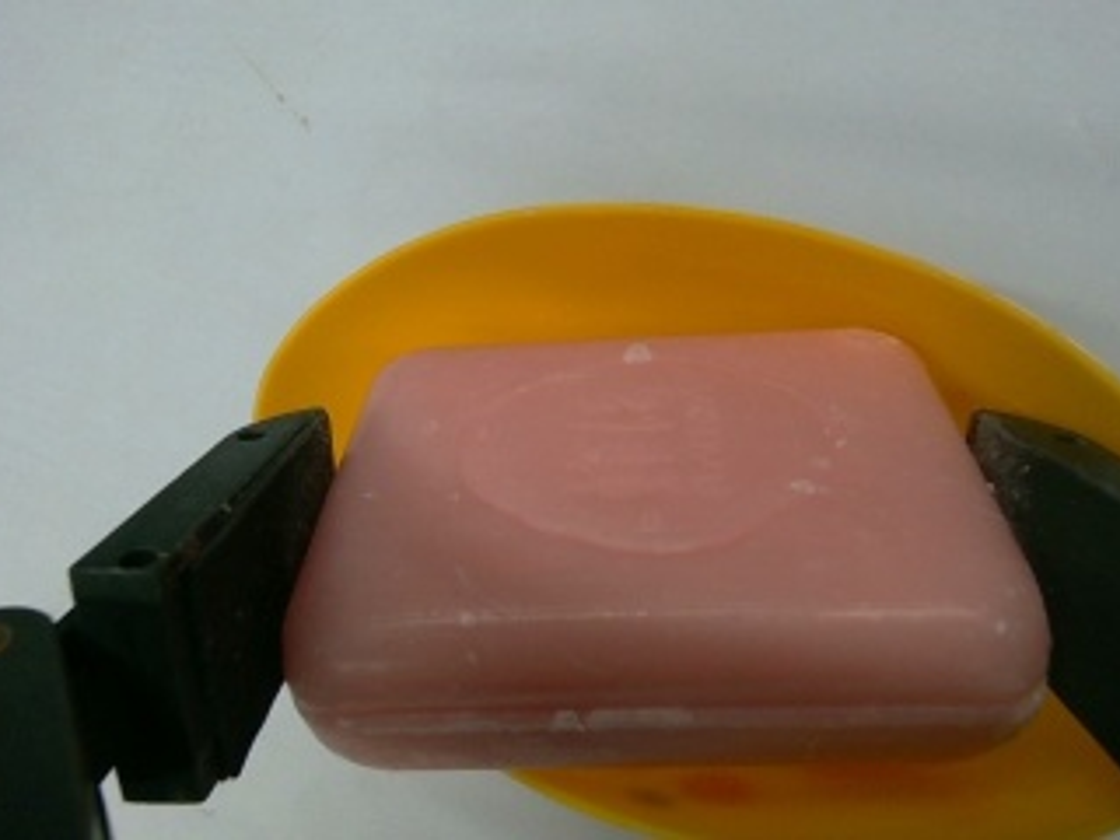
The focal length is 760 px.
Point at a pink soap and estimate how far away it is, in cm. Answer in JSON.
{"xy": [666, 558], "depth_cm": 7.2}
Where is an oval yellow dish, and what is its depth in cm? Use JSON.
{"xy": [593, 271], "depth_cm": 11.4}
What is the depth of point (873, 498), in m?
0.076
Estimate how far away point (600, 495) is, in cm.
7.8
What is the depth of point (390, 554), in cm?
7.5
